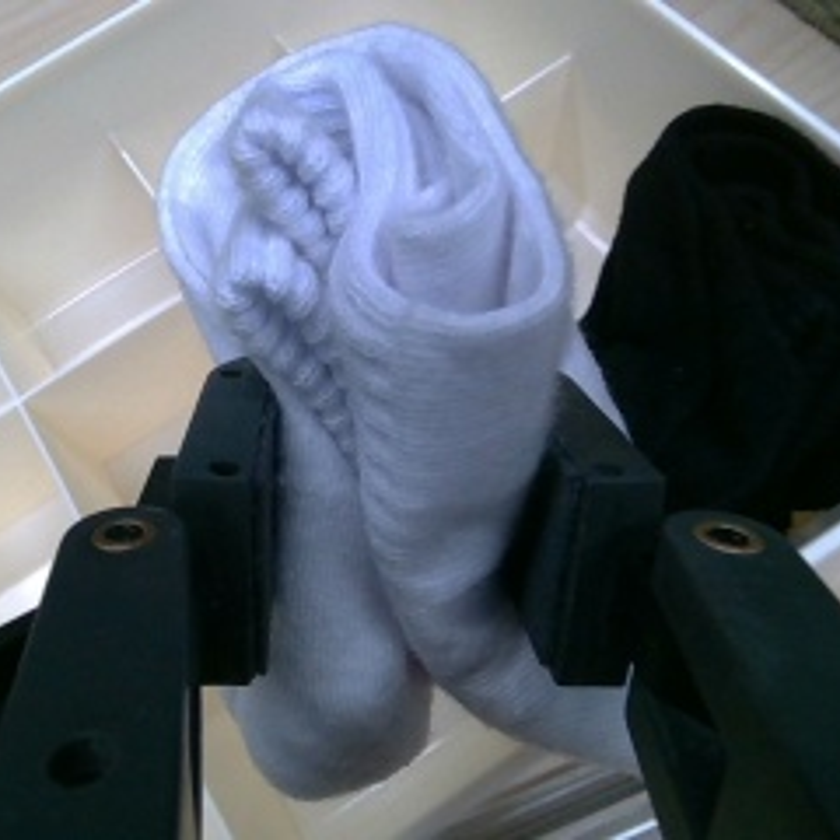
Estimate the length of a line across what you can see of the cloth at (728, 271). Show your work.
Real size: about 8.2 cm
Edges: (666, 129), (830, 504)
Size in the image = sqrt((830 - 666)^2 + (504 - 129)^2) = 409 px
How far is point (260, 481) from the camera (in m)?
0.081
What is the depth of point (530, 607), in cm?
8.7
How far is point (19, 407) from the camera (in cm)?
18.8
